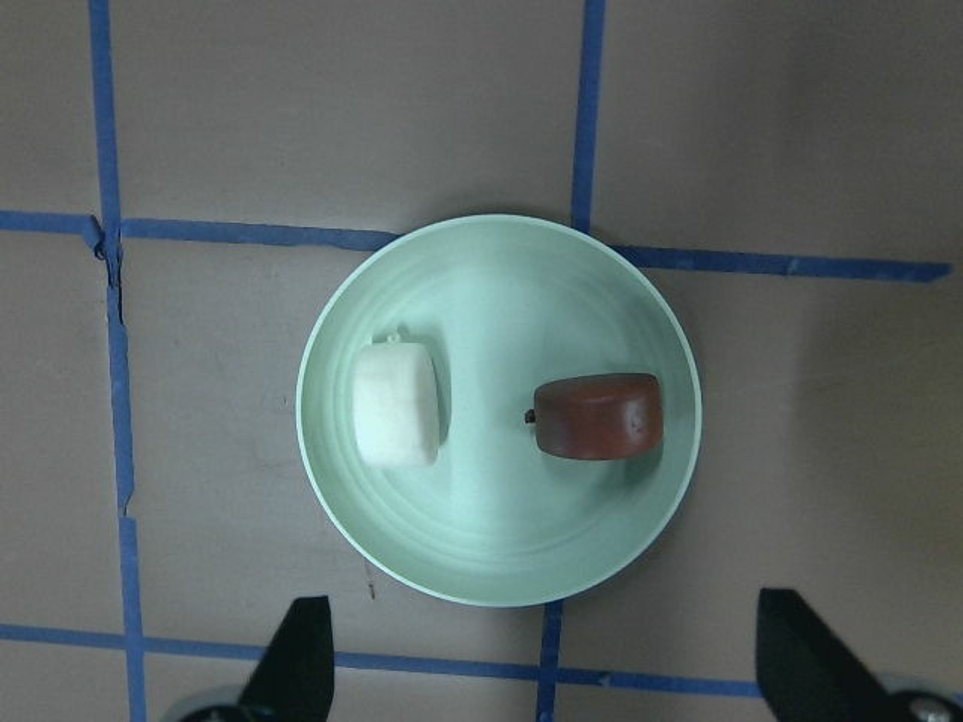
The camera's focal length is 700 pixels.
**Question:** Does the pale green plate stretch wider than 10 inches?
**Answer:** No.

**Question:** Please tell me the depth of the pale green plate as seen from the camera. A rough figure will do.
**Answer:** 14 inches.

